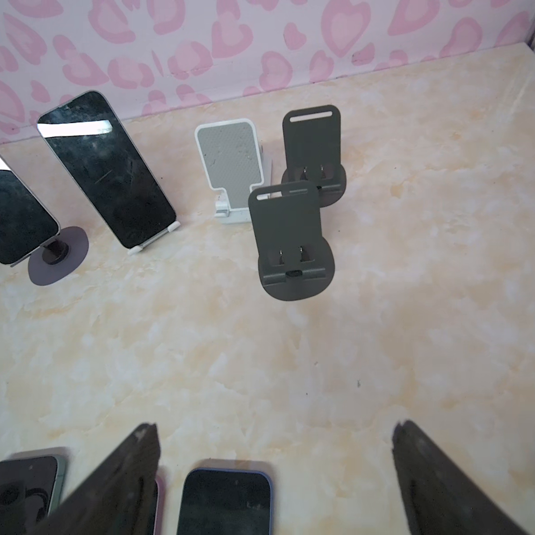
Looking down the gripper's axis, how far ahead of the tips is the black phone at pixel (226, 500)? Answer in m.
To be level with the black phone at pixel (226, 500), the gripper must still advance 0.066 m.

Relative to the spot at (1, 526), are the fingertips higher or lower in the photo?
In the photo, the fingertips appear higher than the spot at (1, 526).

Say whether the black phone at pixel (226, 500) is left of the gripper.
yes

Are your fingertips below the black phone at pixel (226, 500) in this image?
No.

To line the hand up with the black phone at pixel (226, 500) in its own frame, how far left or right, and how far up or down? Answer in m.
The alignment correction needed for the black phone at pixel (226, 500) in the gripper's frame is 0.035 m left and 0.157 m down.

